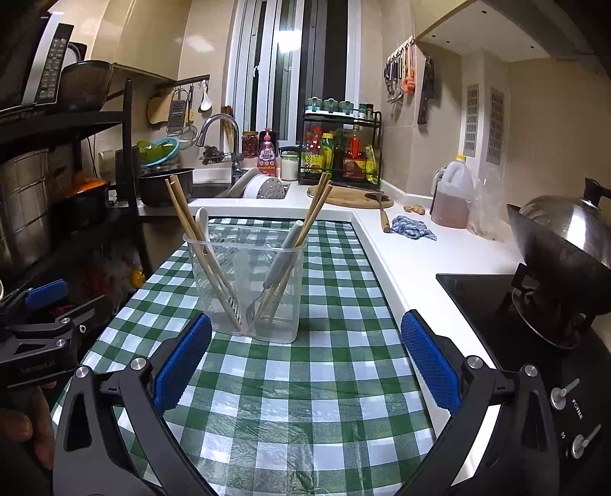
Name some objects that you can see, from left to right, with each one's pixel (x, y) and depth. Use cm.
- black cooking pot: [153, 191], 65.0 cm
- wooden chopstick: [175, 185], 24.5 cm
- white spoon: [201, 216], 28.5 cm
- white spoon: [206, 104], 105.0 cm
- wooden chopstick: [212, 278], 28.2 cm
- chrome faucet: [236, 157], 107.1 cm
- clear plastic container: [246, 254], 26.1 cm
- metal fork: [280, 263], 26.7 cm
- wooden chopstick: [309, 221], 25.6 cm
- black spice rack: [328, 123], 107.4 cm
- round wooden cutting board: [352, 197], 82.2 cm
- blue cloth: [410, 228], 56.9 cm
- plastic jug: [455, 189], 63.1 cm

